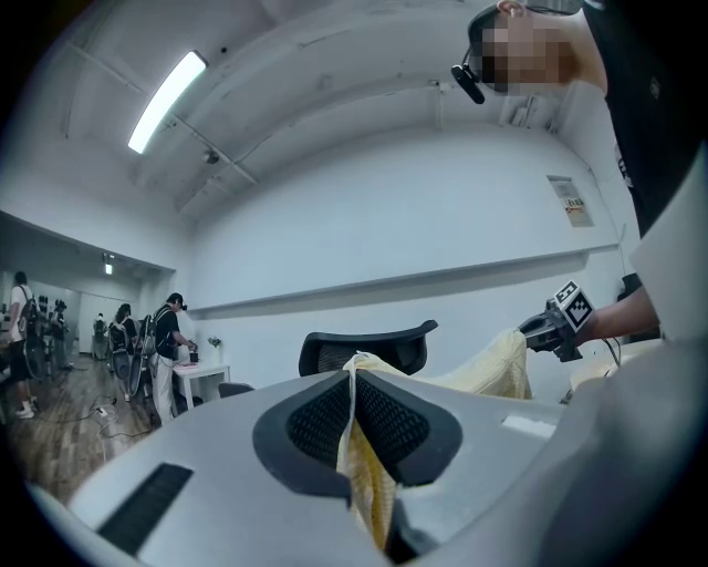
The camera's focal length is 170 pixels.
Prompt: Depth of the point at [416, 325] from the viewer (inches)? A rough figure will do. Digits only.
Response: 45

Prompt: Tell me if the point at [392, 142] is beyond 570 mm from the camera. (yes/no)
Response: yes

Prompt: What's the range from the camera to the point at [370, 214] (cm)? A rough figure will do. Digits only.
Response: 130

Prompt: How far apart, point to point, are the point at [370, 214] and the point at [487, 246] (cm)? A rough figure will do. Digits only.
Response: 92

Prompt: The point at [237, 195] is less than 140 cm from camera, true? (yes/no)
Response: no

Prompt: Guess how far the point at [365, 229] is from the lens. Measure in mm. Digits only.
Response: 1287

